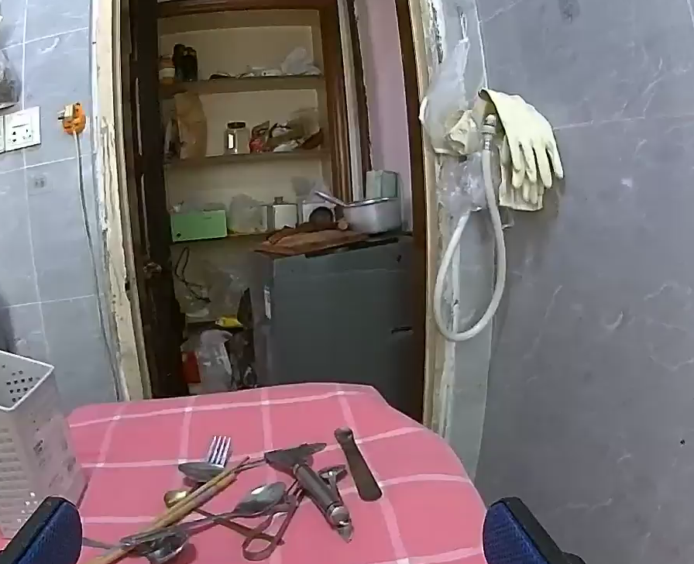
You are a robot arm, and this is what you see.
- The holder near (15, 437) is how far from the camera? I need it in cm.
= 30.9
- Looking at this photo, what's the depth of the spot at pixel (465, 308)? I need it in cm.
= 106.8
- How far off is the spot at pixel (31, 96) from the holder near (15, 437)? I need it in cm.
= 81.5
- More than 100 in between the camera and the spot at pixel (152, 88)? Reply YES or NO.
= NO.
